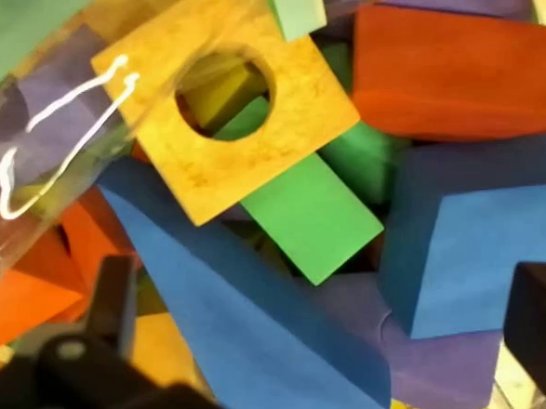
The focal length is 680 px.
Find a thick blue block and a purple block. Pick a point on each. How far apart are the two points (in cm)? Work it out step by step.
Thick blue block: at (295, 373), depth ≈ 28.1 cm
Purple block: at (444, 365), depth ≈ 30.3 cm
Gap across the image ≈ 6.9 cm
Depth gap = 30.3 − 28.1 = 2.2 cm
Distance = √(gap across the image² + depth gap²) = √(6.9² + 2.2²) = 7.2 cm
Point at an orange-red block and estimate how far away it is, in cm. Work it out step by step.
Pixel: (460, 75)
Edge pixels: (455, 140), (468, 15)
Size in the image = √((468 − 455)² + (140 − 15)²) = 126 px
Physical size ≈ 4.8 cm
Depth = focal length × physical size / size in the image = 680 × 4.8 / 126 = 25.9 cm
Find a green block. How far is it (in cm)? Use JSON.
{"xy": [307, 210], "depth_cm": 27.1}
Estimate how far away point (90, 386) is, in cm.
10.5
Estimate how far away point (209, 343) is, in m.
0.28
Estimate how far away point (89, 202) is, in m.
0.29
